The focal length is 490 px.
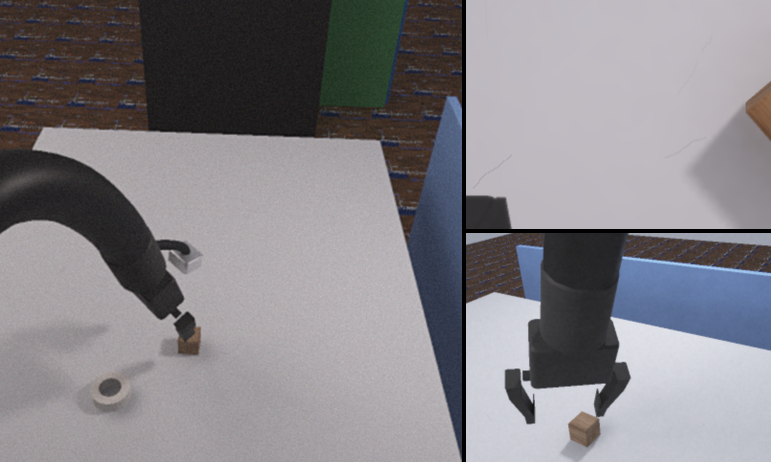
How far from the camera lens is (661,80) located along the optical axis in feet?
0.501

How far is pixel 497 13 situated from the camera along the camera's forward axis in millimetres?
164

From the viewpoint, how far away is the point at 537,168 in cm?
16.6

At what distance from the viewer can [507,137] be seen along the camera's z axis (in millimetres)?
167

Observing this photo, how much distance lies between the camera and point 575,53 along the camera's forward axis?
6.25 inches

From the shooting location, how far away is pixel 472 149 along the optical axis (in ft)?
0.561
